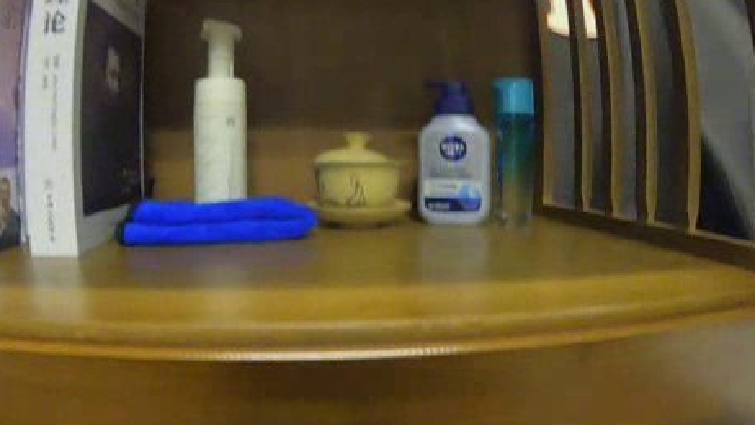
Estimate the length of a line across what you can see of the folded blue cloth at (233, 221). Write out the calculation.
Real span ≈ 13.3 cm
Opposite edges: (123, 223), (315, 220)
Apparent span = √((315 − 123)² + (223 − 220)²) = 192 px
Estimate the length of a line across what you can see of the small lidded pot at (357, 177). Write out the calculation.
Real span ≈ 6.6 cm
Opposite edges: (316, 182), (401, 178)
Apparent span = √((401 − 316)² + (182 − 178)²) = 85 px
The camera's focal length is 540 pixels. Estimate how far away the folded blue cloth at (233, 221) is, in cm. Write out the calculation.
Depth = focal length × real span ÷ apparent span = 540 × 13.3 ÷ 192 = 37.4 cm
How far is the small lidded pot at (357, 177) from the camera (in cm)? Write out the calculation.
Depth = focal length × real span ÷ apparent span = 540 × 6.6 ÷ 85 = 41.9 cm
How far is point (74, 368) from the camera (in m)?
0.167
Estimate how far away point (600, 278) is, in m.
0.233
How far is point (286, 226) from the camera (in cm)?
36.2
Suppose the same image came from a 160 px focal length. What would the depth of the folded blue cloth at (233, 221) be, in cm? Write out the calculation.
Depth = focal length × real span ÷ apparent span = 160 × 13.3 ÷ 192 = 11.1 cm
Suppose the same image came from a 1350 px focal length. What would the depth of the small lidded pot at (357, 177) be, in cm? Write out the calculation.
Depth = focal length × real span ÷ apparent span = 1350 × 6.6 ÷ 85 = 104.8 cm
